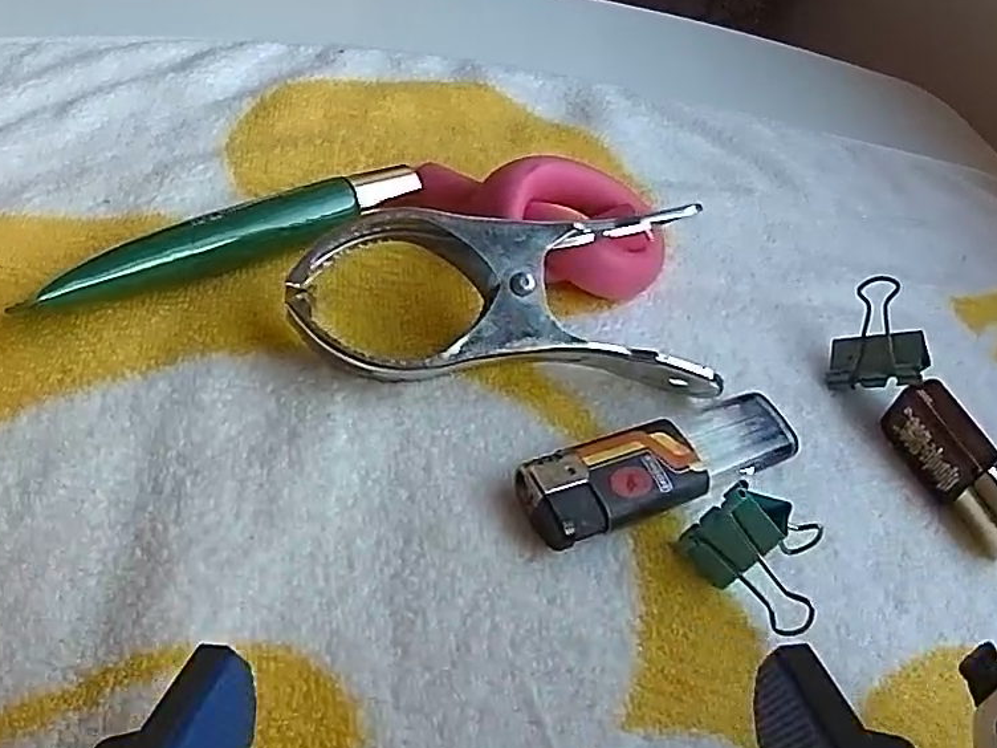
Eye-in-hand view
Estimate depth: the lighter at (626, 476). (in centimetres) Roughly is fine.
about 19cm
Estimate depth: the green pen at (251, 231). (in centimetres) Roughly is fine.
about 21cm
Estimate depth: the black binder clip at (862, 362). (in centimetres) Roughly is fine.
about 24cm
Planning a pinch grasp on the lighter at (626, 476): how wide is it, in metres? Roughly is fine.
about 0.02m
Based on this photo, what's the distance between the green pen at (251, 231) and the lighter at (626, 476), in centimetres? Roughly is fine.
about 12cm
